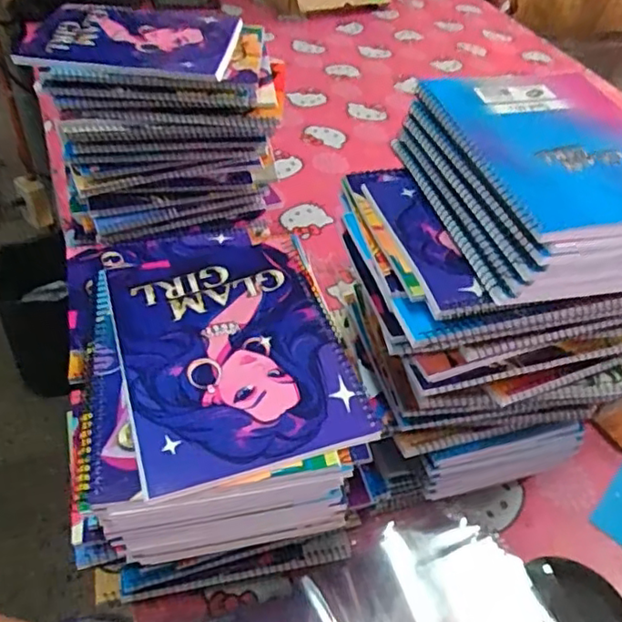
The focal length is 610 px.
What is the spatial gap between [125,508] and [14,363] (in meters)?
1.552

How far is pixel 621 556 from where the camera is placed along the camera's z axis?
0.597 metres

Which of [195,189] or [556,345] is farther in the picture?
[195,189]

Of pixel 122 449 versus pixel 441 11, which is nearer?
pixel 122 449

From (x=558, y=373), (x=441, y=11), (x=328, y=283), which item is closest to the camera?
(x=558, y=373)

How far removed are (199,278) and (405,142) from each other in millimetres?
196

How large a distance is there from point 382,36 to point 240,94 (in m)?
1.077

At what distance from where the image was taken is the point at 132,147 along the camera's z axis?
64.4 centimetres

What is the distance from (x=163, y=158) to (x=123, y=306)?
0.263 metres

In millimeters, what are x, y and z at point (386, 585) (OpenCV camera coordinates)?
(68, 248, 553)

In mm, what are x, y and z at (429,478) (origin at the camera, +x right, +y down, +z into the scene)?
(102, 145, 527)

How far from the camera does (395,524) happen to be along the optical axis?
1.924ft

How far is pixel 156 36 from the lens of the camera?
650 mm

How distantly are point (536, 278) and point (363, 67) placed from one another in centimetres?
112.8

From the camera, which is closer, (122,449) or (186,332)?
(122,449)

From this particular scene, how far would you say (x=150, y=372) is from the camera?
1.352 ft

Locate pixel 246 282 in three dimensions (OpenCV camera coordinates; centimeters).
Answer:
(-5.0, -2.2, 47.6)

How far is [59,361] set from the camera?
5.535ft

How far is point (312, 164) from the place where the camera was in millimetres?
1058

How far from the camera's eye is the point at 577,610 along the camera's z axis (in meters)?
0.533

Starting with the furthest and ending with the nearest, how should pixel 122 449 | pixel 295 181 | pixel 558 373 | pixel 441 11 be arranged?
pixel 441 11, pixel 295 181, pixel 558 373, pixel 122 449

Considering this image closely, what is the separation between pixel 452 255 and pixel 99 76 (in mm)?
392

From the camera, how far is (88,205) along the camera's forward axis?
2.186ft
